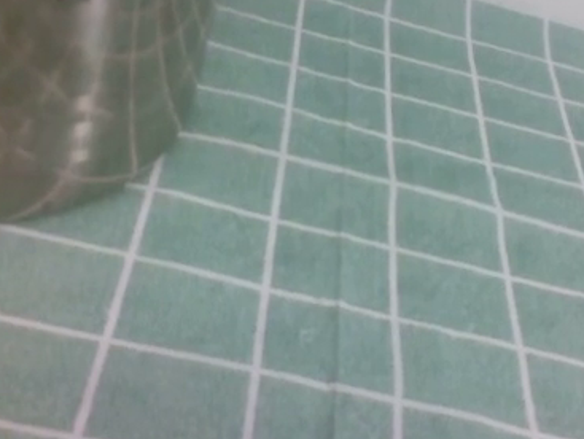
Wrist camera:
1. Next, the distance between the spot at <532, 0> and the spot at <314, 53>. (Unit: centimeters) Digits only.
17.2
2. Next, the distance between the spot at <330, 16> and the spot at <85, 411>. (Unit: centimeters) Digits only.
29.4
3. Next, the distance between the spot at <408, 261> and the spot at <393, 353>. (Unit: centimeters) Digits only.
5.2
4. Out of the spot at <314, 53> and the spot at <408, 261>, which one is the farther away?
spot at <314, 53>
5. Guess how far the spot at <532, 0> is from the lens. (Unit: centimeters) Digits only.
57.6
